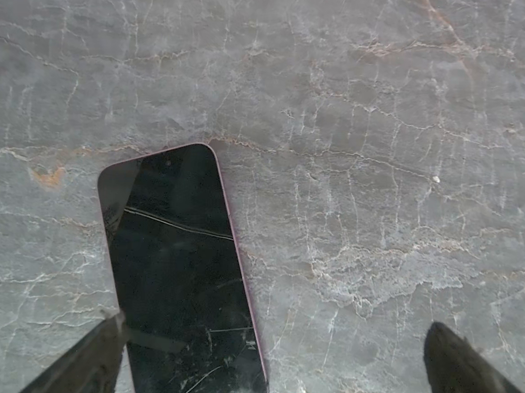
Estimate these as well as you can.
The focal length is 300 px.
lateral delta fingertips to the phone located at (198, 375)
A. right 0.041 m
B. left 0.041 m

B

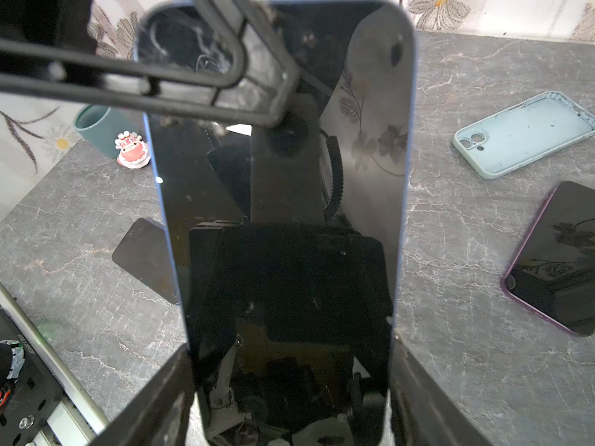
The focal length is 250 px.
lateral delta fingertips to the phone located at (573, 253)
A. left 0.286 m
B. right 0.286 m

B

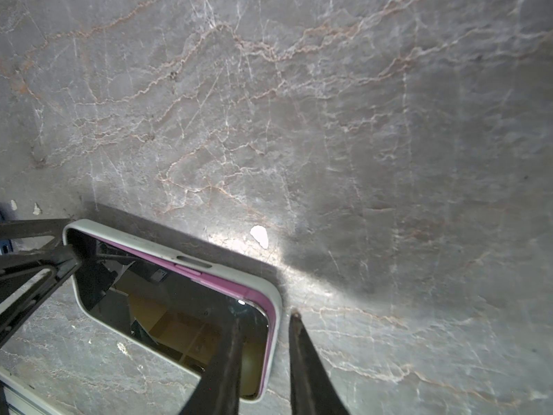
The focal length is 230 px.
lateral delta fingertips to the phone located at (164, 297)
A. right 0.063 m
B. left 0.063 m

B

